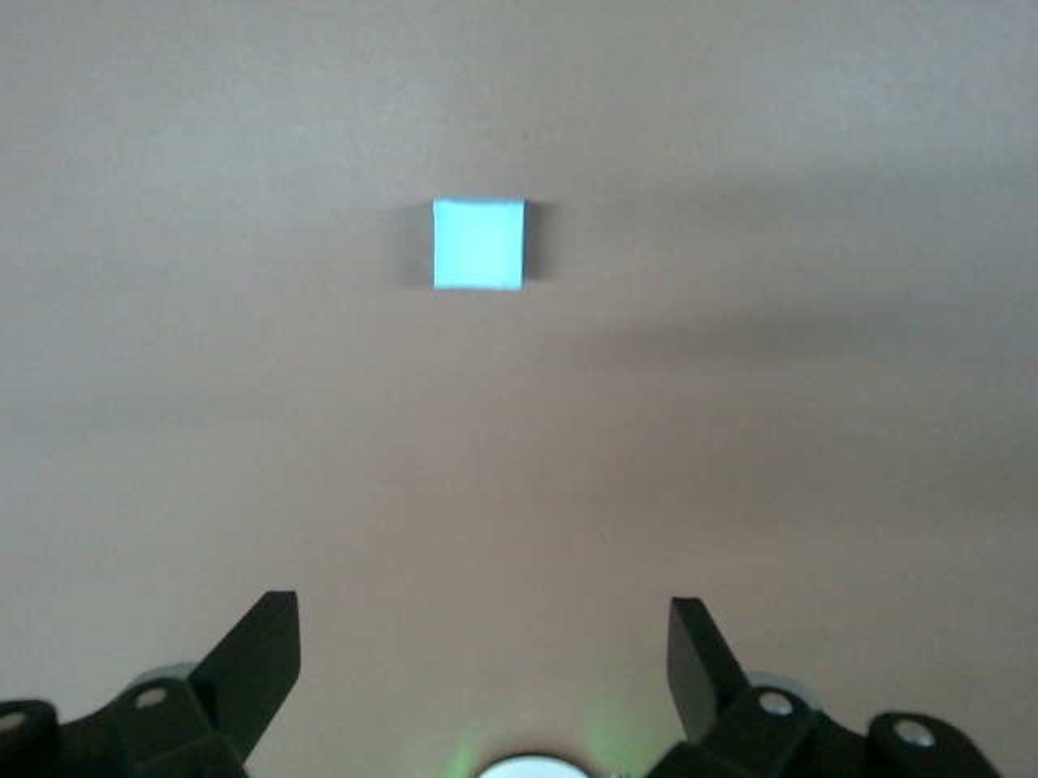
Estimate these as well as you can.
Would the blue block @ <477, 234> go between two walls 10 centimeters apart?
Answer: yes
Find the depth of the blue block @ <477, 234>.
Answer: I'd estimate 17.0 inches.
